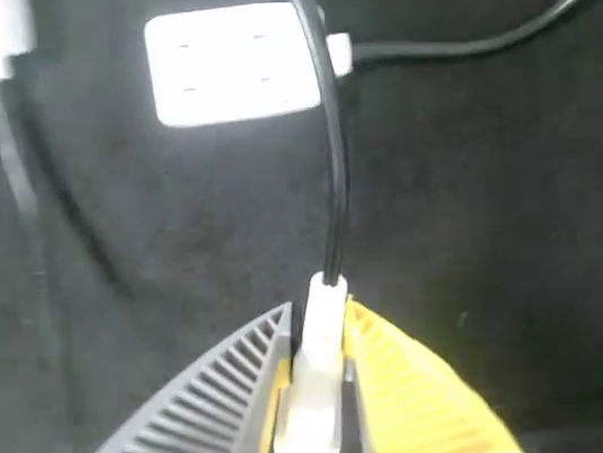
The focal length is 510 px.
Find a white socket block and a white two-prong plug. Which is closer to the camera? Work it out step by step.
White socket block: at (234, 62), depth ≈ 14.9 cm
White two-prong plug: at (312, 370), depth ≈ 12.6 cm
Compare the depths: 12.6 < 14.9
Answer: white two-prong plug
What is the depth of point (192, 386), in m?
0.095
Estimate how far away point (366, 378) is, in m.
0.105
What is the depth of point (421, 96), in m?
0.165
